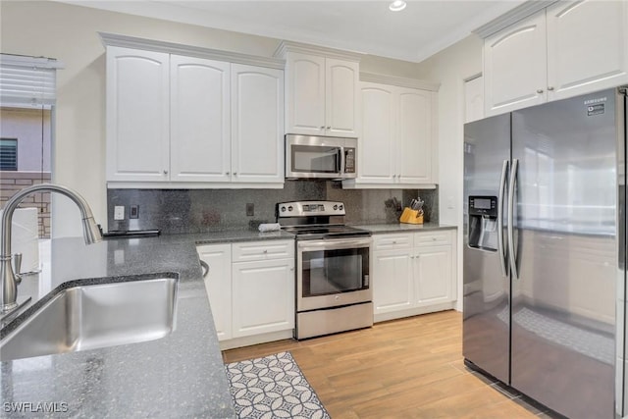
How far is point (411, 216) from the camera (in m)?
3.65
